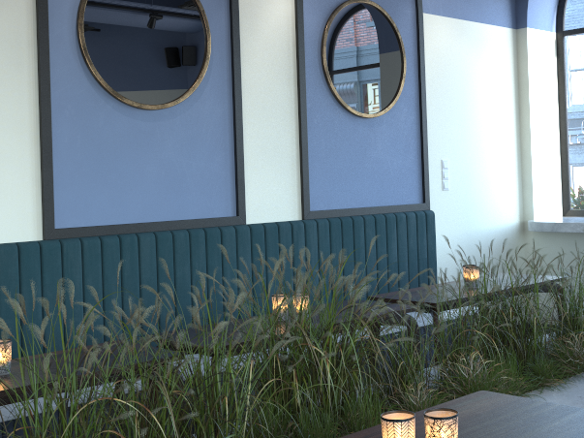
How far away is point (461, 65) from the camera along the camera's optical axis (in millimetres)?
6846

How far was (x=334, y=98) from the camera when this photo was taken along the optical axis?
5.91m

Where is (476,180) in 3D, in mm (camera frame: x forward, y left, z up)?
(6978, -1515, 314)

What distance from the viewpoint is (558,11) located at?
7.56m

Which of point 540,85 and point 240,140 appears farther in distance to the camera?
point 540,85

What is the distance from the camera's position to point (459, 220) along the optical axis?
6.84 m

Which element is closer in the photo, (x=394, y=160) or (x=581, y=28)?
(x=394, y=160)

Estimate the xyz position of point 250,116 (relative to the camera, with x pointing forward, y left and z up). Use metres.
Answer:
(5.44, 0.26, 0.65)

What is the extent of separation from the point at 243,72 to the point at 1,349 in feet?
8.88

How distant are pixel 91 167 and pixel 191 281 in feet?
2.90

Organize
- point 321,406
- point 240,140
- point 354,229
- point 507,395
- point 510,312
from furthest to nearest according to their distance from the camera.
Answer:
point 354,229 > point 240,140 > point 510,312 > point 321,406 > point 507,395

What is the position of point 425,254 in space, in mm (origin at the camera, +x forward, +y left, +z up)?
(6439, -1007, -266)

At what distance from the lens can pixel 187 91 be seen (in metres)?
5.10

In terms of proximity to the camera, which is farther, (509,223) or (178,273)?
(509,223)

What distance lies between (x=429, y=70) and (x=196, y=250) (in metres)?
2.58

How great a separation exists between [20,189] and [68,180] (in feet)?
0.85

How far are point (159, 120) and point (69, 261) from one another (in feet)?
3.18

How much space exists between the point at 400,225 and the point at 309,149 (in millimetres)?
979

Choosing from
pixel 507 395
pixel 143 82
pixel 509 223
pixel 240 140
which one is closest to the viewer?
pixel 507 395

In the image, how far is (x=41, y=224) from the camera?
14.9 feet

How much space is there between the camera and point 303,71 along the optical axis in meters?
5.69

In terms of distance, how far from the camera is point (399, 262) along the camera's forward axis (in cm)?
625

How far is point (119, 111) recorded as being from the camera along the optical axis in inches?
190
